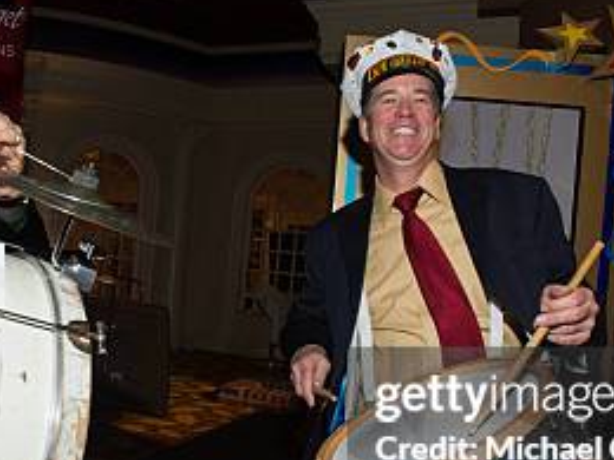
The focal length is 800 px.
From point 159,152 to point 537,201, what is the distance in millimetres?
10645

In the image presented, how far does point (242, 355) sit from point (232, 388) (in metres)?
3.76

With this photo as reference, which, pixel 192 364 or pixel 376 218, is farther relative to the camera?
pixel 192 364

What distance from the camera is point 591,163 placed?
11.5 ft

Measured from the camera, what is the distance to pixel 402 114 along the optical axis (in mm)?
1954

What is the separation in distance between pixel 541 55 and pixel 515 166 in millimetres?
476

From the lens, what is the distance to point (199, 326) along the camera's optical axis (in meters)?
12.5

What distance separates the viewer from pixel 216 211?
12574mm

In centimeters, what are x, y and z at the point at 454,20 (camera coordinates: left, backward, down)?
(-140, -800, -202)

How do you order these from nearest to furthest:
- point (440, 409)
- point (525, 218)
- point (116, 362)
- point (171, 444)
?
point (440, 409) → point (525, 218) → point (171, 444) → point (116, 362)

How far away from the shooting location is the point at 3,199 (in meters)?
1.57

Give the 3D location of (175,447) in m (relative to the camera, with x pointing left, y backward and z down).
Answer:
(1.00, -5.93, 1.65)

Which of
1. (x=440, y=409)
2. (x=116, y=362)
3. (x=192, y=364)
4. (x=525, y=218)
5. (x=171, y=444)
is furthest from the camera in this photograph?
(x=192, y=364)

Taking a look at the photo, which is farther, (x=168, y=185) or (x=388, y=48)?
(x=168, y=185)

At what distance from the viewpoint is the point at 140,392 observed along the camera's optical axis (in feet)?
23.4

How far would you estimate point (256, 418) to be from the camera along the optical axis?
7461 mm

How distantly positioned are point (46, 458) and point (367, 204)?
118 centimetres

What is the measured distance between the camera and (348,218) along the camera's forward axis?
2112 mm

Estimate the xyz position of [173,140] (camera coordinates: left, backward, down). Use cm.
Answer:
(211, -1239, -140)

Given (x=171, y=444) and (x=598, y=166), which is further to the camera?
(x=171, y=444)

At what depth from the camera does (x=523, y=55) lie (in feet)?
11.3

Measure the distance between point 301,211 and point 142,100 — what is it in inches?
123

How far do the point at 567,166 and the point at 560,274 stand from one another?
167 centimetres
